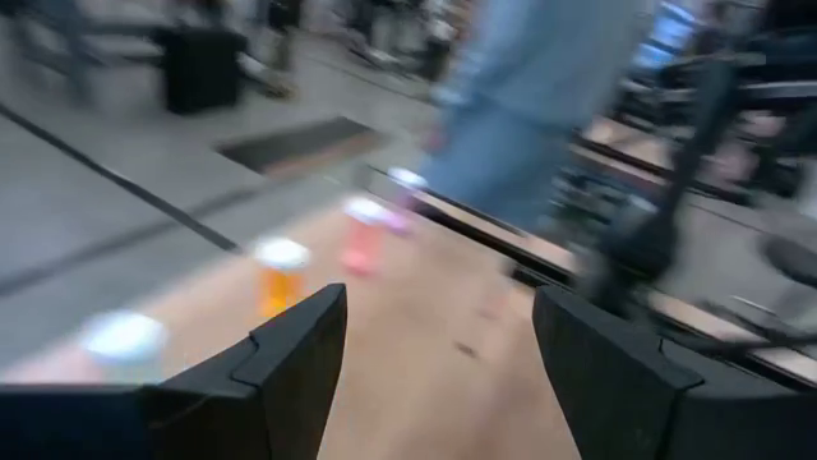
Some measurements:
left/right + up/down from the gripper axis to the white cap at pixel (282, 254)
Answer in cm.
left 9.5 centimetres and down 5.0 centimetres
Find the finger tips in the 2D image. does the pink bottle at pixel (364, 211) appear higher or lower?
higher
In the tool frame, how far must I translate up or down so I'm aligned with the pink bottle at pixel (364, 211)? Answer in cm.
down 4.6 centimetres
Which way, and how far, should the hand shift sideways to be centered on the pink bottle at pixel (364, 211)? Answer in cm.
left 5.0 centimetres
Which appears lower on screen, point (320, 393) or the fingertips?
point (320, 393)
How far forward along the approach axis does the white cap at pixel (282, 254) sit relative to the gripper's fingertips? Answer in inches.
about 6.0 inches
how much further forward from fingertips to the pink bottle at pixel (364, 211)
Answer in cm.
about 23.5 centimetres
